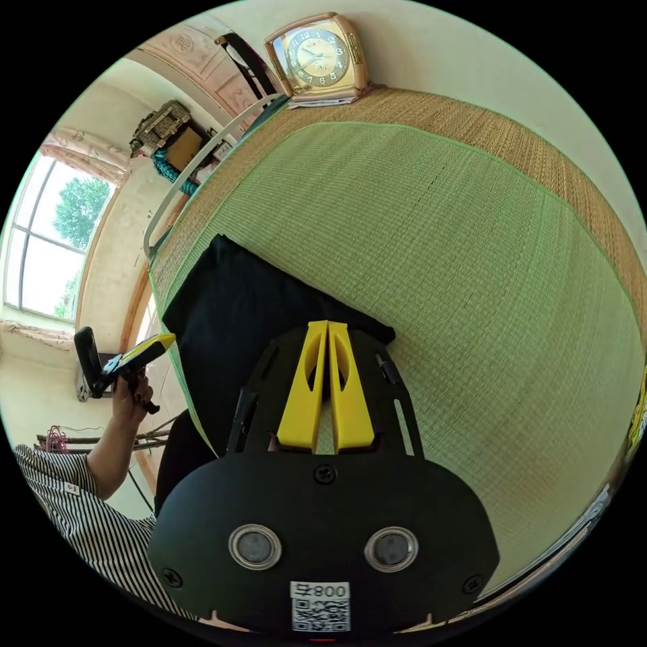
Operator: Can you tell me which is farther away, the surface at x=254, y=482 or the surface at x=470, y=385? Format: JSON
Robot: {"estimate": "surface at x=470, y=385"}
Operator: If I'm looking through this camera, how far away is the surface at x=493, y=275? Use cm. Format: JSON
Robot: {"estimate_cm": 10.7}
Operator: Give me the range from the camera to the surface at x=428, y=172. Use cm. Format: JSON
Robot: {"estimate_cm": 13.6}
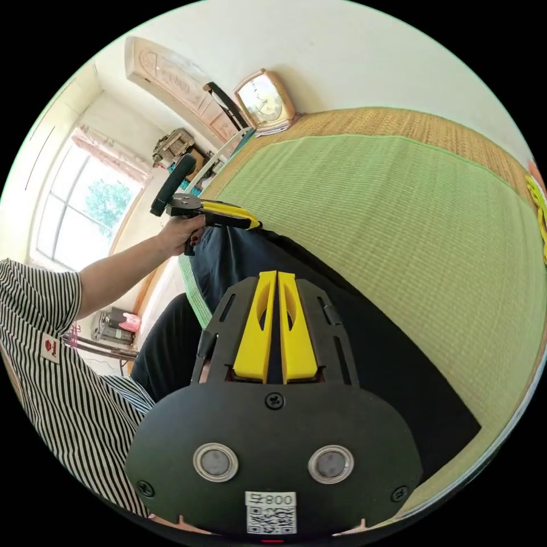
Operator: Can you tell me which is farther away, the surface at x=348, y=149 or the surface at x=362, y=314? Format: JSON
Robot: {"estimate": "surface at x=348, y=149"}
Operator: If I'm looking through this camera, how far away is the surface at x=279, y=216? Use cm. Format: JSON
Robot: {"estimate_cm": 38.2}
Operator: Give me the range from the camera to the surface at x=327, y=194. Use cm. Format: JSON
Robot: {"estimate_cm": 32.3}
